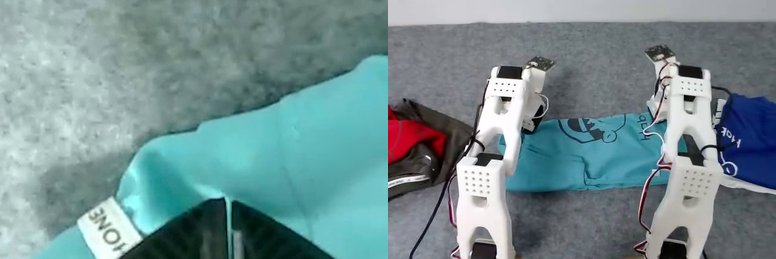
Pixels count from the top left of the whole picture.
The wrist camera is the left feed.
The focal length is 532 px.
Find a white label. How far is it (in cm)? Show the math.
Location: (106, 232)
Endpoints: (88, 245), (128, 218)
Span in pixels = √((128 − 88)² + (245 − 218)²) = 48 px
True span ≈ 1.1 cm
Depth = focal length × true span ÷ span in pixels = 532 × 1.1 ÷ 48 = 12.2 cm
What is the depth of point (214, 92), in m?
0.122
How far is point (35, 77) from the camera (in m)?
0.119
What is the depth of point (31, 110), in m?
0.123
